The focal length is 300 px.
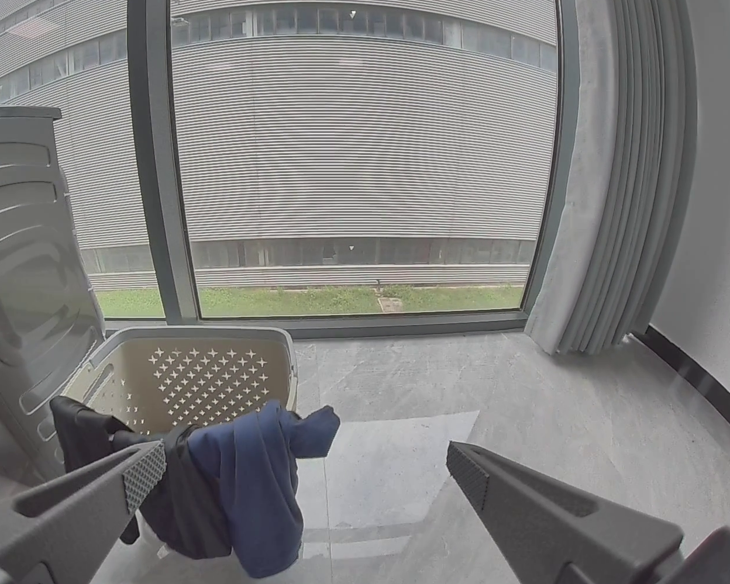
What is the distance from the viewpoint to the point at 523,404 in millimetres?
906

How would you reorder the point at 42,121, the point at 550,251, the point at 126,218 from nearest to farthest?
the point at 42,121
the point at 126,218
the point at 550,251

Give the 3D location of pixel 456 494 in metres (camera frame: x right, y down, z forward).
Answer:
(0.227, 0.456, 0.624)

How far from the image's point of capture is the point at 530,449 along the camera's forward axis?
2.458 feet

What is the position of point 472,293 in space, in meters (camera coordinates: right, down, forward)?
(0.465, 0.005, 1.314)

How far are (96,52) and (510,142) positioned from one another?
1497mm

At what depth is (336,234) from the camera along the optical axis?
1.08m

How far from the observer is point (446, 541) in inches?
20.53

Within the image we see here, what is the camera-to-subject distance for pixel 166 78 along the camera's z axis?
2.310 feet

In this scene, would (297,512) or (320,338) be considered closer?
(297,512)

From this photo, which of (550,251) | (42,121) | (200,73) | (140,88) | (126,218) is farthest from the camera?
(550,251)

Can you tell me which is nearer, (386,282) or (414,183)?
(414,183)

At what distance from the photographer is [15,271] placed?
1.093ft

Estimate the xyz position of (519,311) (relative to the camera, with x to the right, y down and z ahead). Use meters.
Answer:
(0.716, 0.089, 1.374)

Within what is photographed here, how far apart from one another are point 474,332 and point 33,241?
1.46 m

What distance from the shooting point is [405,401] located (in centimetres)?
89.3

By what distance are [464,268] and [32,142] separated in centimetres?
141.1

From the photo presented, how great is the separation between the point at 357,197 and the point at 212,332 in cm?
70.0

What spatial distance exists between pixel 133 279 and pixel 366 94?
1.08m

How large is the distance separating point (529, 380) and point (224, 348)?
0.99 meters

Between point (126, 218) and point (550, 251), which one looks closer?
point (126, 218)

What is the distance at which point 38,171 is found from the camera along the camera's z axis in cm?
37.1

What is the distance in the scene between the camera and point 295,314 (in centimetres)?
118.7
